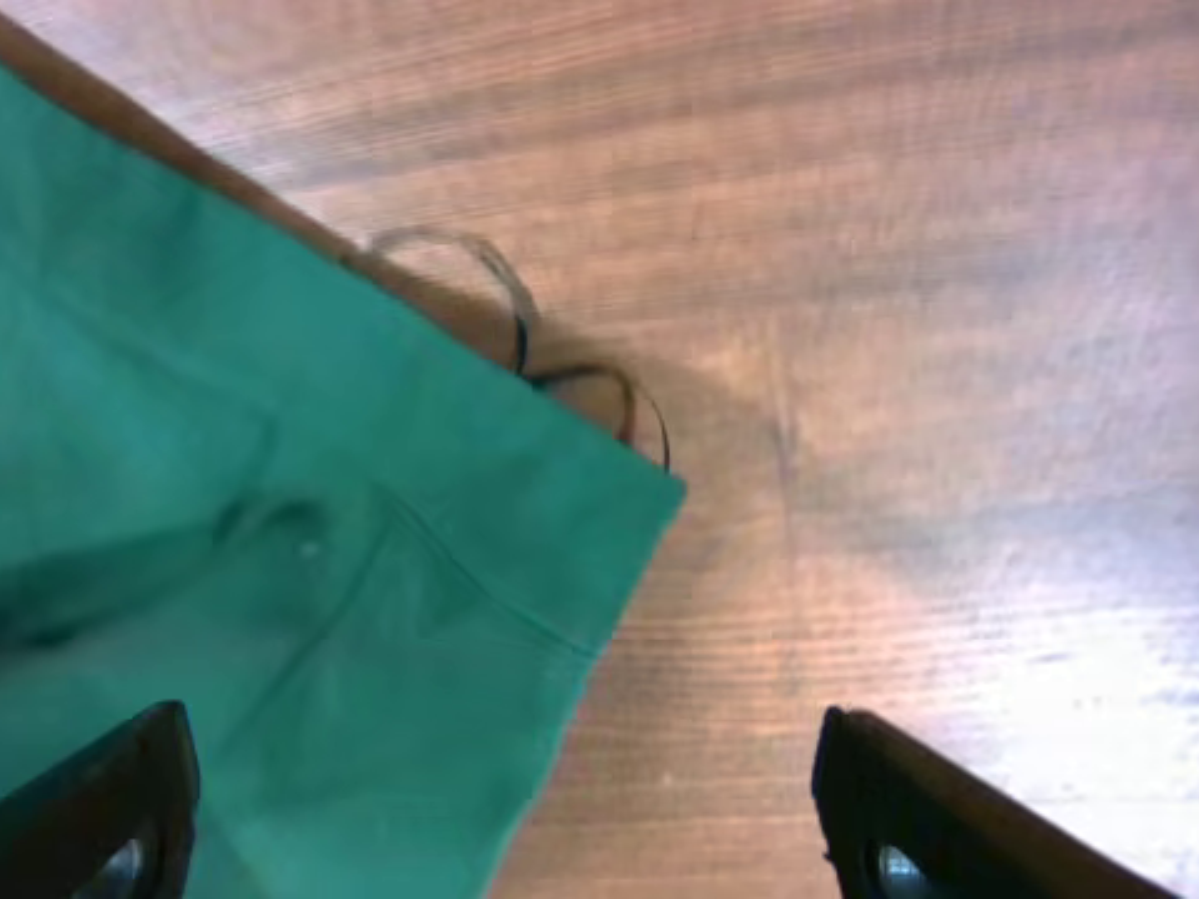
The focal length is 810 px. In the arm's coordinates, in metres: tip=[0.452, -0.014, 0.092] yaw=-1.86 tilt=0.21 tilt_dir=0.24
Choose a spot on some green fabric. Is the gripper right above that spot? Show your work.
Green fabric: at (141, 475)
Where the gripper would land: (568, 506)
Error right in the image ≈ -0.109 m
Error up in the image ≈ 0.000 m
Image right, in the arm's axes = (cos(yaw), sin(yaw)) = (cos(-1.86), sin(-1.86)) = (-0.285, -0.958)
Image up, in the arm's axes = (-sin(yaw), cos(yaw)) = (0.958, -0.285)
Move = error right × image right + error up × image up = -0.109 × (-0.285, -0.958) + 0.000 × (0.958, -0.285) = (0.031, 0.104) m
Goal = tip + move = (0.452, -0.014) + (0.031, 0.104) = (0.483, 0.090) m
Distance to move = √(0.031² + 0.104²) = 0.109 m
Lined up (within 0.02 m)? 0.109 ≥ 0.02, so no
